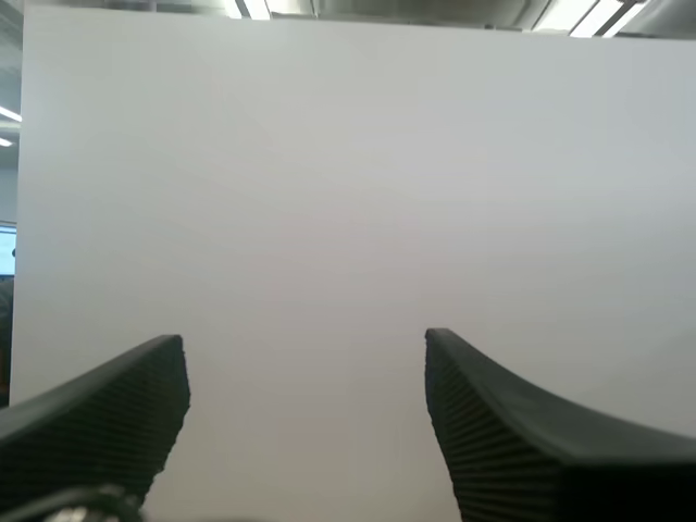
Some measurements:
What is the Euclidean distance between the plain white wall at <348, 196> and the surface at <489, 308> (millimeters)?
Straight line: 233 mm.

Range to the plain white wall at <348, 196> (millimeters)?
Roughly 542 mm from the viewpoint.

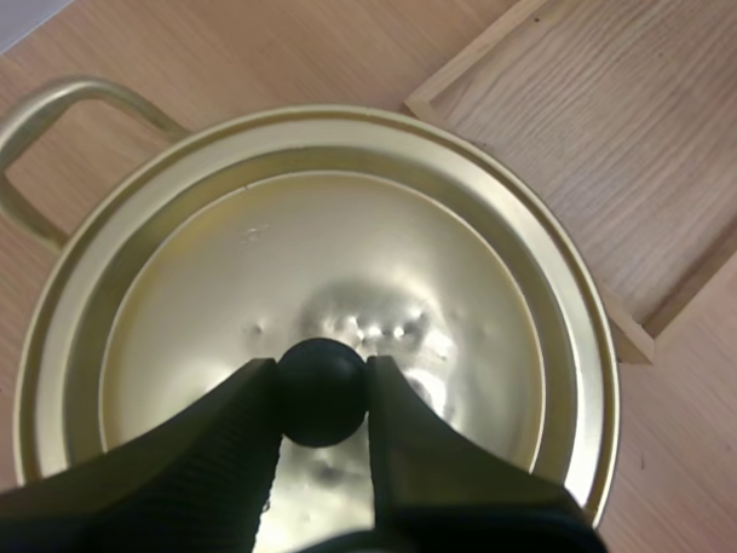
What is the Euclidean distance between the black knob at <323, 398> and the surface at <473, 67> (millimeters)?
Straight line: 175 mm.

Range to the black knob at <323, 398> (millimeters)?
Roughly 126 mm from the viewpoint.

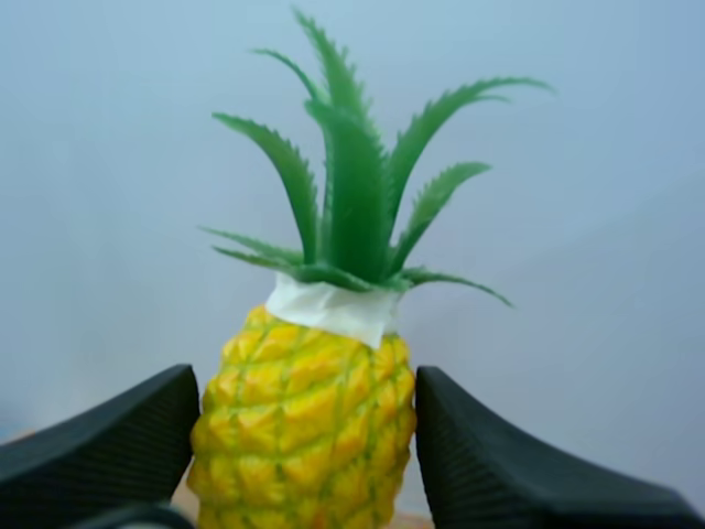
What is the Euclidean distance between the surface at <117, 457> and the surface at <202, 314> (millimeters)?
Straight line: 324 mm.

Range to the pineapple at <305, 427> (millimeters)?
Roughly 91 mm from the viewpoint.

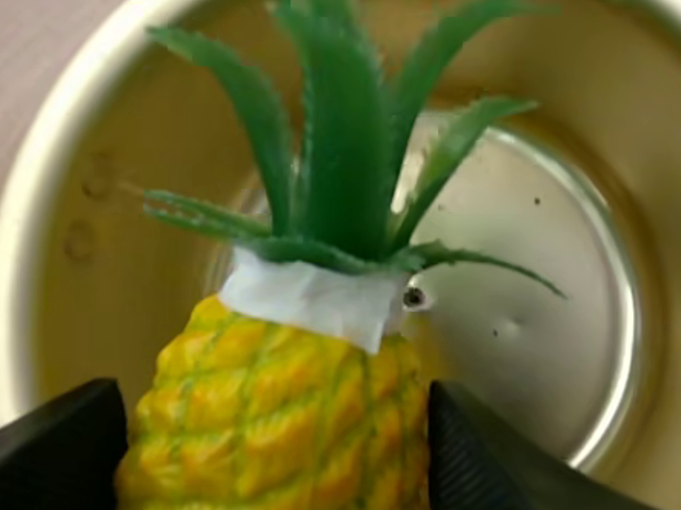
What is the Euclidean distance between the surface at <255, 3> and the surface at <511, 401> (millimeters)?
Straight line: 122 mm.

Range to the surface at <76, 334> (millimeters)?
Roughly 143 mm from the viewpoint.

